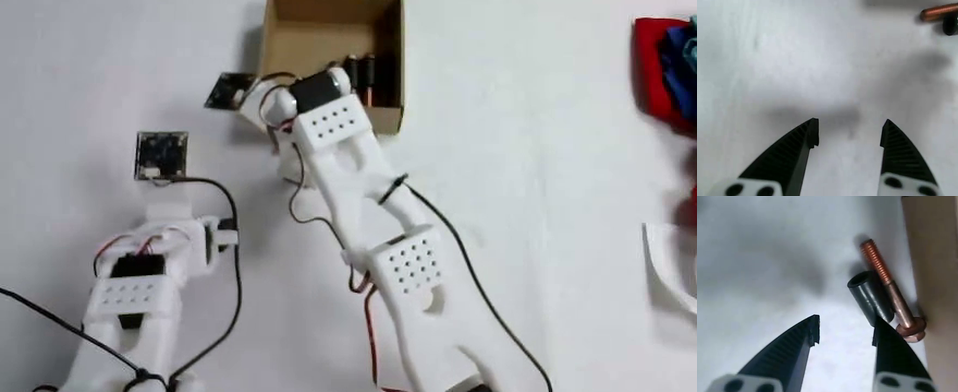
Can you tell how far the spot at <814, 335> is from the camera?
a: 7.8 inches b: 4.9 inches
=> b
Give the depth of the copper bolt seen at <889, 287> relative to the camera.
a: 2.8 inches b: 9.2 inches c: 16.9 inches d: 5.1 inches
=> d
How much distance lies between the copper bolt seen at <889, 287> and the black sleeve seen at <871, 298>, point to point?
=> 0.6 inches.
At what distance from the camera does the black sleeve seen at <871, 298> appear?
a: 2.7 inches b: 0.8 inches c: 1.5 inches d: 4.9 inches
=> d
Checking: how far is the spot at <938, 329> from my camera right now?
a: 9.3 inches b: 5.2 inches
=> b
